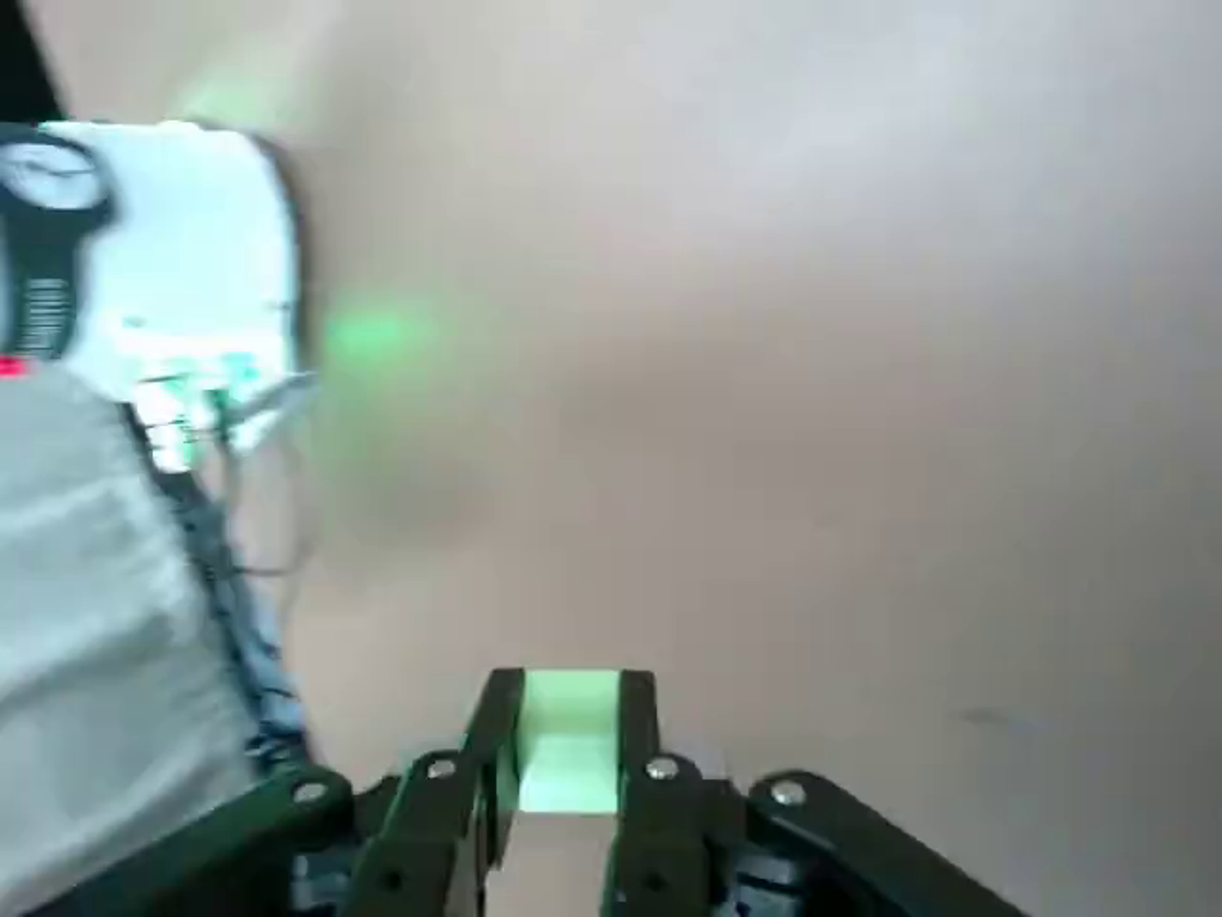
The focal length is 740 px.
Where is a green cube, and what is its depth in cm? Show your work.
Pixel: (569, 761)
Opposite edges: (568, 671), (568, 814)
Span in the image = 814 − 671 = 143 px
Physical span ≈ 2.6 cm
Distance from the camera = focal length × physical span ÷ span in the image = 740 × 2.6 ÷ 143 = 13.5 cm
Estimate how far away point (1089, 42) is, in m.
0.200
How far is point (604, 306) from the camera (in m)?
0.328
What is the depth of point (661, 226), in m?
0.300
